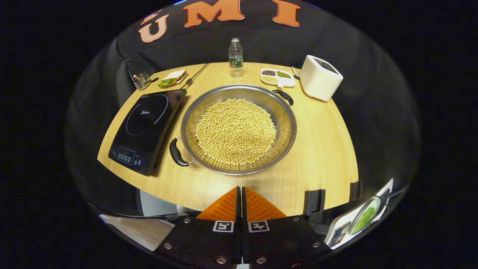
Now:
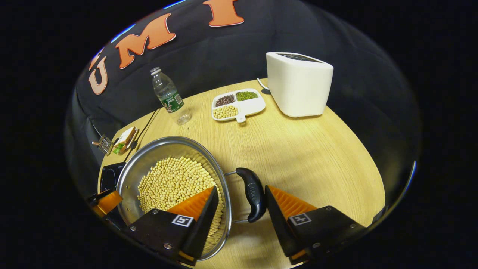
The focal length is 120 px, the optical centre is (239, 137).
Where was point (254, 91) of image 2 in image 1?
[289, 74]
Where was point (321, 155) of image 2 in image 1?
[317, 117]
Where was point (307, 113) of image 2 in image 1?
[319, 97]
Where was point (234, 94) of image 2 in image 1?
[275, 71]
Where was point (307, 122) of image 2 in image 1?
[315, 101]
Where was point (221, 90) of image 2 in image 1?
[265, 65]
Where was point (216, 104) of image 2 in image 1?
[262, 73]
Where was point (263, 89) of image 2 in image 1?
[294, 75]
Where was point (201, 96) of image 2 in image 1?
[249, 64]
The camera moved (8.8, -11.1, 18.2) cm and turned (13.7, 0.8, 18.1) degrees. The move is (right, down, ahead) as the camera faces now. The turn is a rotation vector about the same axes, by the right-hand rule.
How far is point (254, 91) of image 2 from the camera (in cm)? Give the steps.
Same point in image 1: (289, 74)
Lens distortion: too large to triangulate
Depth by eye ≈ 35.7 cm
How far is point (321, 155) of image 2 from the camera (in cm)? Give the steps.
Same point in image 1: (317, 117)
Lens distortion: too large to triangulate
Depth by eye ≈ 18.3 cm
